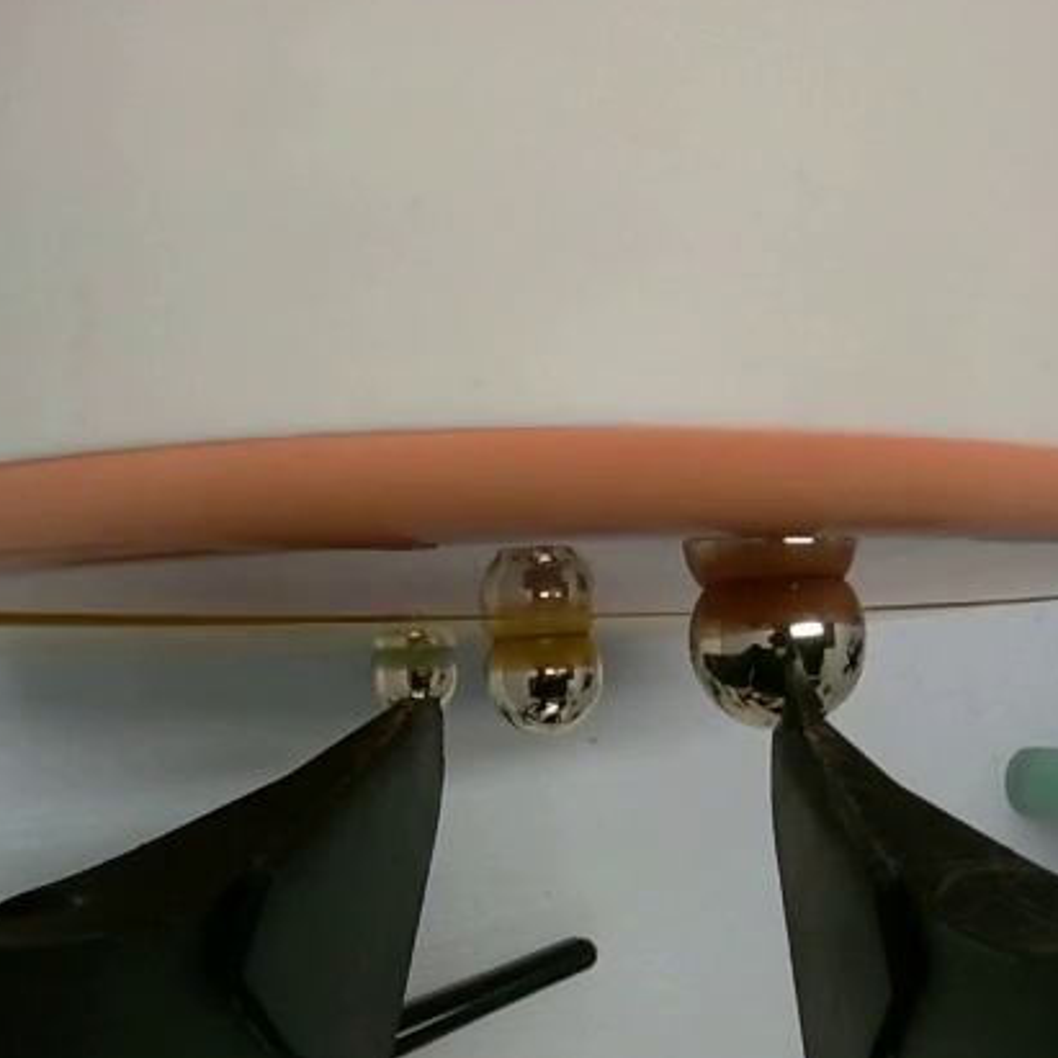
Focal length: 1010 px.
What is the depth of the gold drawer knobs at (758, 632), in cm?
13.1
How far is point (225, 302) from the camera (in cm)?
7.8
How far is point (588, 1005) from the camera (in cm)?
34.3
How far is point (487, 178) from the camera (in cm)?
7.9
